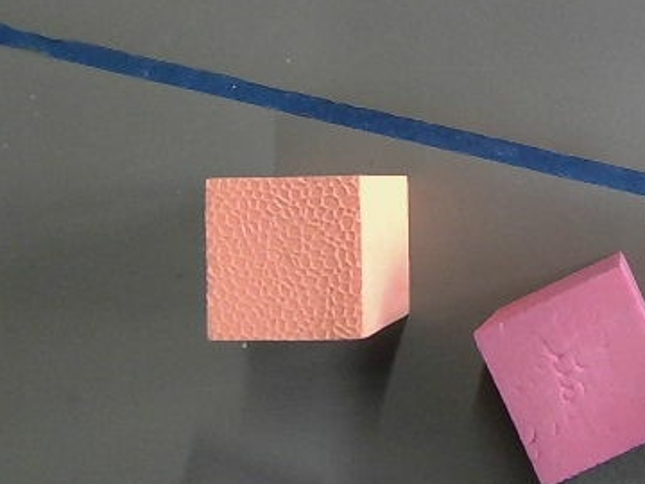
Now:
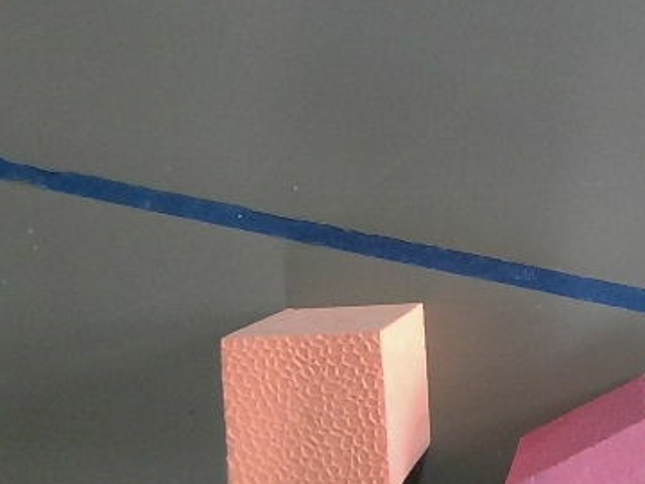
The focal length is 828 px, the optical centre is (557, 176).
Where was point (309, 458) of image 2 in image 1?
[285, 297]
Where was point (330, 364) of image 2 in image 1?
[310, 206]
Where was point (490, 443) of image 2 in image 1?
[467, 315]
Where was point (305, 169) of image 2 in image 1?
[298, 42]
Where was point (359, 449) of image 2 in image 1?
[334, 290]
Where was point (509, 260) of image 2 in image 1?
[493, 136]
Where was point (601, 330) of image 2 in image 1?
[579, 207]
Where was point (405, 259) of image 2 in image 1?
[392, 132]
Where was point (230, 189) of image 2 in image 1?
[225, 59]
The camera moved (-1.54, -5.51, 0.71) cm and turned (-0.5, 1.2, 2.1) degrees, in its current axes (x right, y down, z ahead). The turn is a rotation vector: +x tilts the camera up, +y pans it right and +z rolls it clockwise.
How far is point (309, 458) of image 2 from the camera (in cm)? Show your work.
In image 1: (285, 297)
Lens distortion: small
Without the rotation = (285, 297) rotated by (0.5, -1.2, -2.1) degrees = (271, 301)
Parallax in y = 301 − 458 = -157 px
Pixels from centre = 301 − 176 = 125 px
Depth = (focal length × move down − pixels from centre × move ahead) / parallax = (828 × (-5.51) − 125 × 0.71) / (-157) = (-4562.28 − 88.75) / (-157) = -4651.03 / (-157) = 29.6 cm
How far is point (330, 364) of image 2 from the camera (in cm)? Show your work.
In image 1: (310, 206)
Lens distortion: small
Without the rotation = (310, 206) rotated by (0.5, -1.2, -2.1) degrees = (292, 208)
Parallax in y = 208 − 364 = -156 px
Pixels from centre = 208 − 176 = 32 px
Depth = (focal length × move down − pixels from centre × move ahead) / parallax = (828 × (-5.51) − 32 × 0.71) / (-156) = (-4562.28 − 22.72) / (-156) = -4585 / (-156) = 29.4 cm
